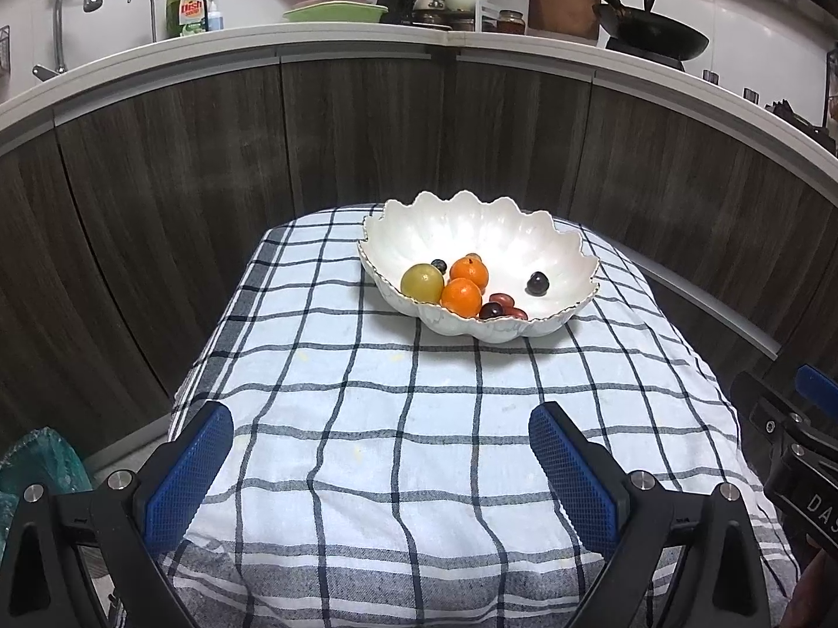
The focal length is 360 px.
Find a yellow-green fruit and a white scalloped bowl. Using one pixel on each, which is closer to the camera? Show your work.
Yellow-green fruit: pixel (422, 282), depth: about 36.9 cm
White scalloped bowl: pixel (517, 242), depth: about 47.8 cm
Comparison: 36.9 < 47.8
Closer to the camera: yellow-green fruit
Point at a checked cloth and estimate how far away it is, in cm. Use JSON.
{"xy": [379, 515], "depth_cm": 22.0}
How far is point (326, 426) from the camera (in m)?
0.28
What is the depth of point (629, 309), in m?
0.39
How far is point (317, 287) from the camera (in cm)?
43.0
